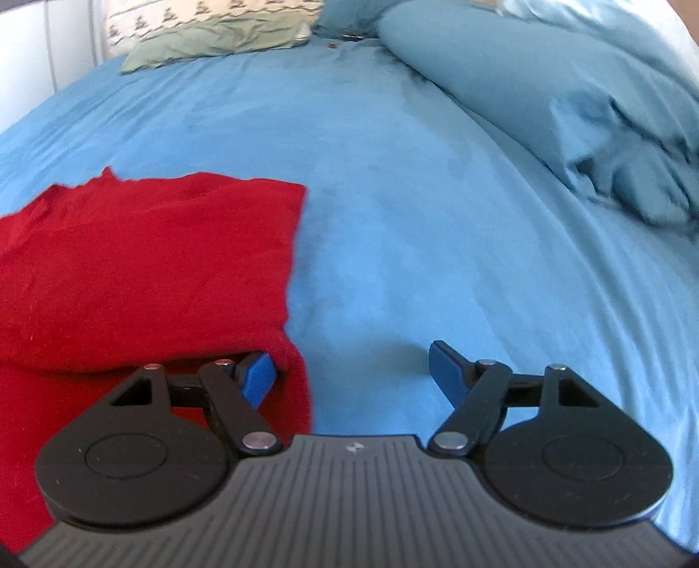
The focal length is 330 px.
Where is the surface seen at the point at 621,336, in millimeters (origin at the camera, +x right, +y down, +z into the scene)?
(175, 40, 159)

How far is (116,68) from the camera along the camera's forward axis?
0.73m

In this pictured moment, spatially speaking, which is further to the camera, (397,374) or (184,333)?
(397,374)

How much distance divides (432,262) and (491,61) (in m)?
0.35

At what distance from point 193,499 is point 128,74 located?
44.37 inches

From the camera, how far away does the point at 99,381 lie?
10.6cm

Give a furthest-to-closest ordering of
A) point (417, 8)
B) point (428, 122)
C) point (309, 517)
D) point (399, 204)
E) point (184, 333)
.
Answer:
point (417, 8), point (428, 122), point (399, 204), point (184, 333), point (309, 517)

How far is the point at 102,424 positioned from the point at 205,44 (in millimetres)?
1053

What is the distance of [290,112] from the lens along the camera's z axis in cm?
35.3

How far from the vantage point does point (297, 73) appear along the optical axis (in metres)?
0.51

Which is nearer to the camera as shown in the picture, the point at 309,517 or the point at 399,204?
the point at 309,517

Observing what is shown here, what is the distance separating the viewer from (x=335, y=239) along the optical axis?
0.651 feet

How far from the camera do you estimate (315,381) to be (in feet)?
0.44

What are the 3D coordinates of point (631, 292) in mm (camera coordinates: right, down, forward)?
(213, 13, 184)

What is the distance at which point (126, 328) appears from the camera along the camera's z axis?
0.381 ft

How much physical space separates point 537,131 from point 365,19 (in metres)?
0.96

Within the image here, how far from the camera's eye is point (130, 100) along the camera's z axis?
451mm

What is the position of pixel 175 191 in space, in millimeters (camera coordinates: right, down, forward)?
(-121, -57, 189)

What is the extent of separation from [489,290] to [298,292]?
0.355 feet

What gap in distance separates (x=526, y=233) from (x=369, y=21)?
3.564 feet

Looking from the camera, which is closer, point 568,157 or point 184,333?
point 184,333

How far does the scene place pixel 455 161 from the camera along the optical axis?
27.8 cm

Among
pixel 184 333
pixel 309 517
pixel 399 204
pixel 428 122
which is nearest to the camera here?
pixel 309 517
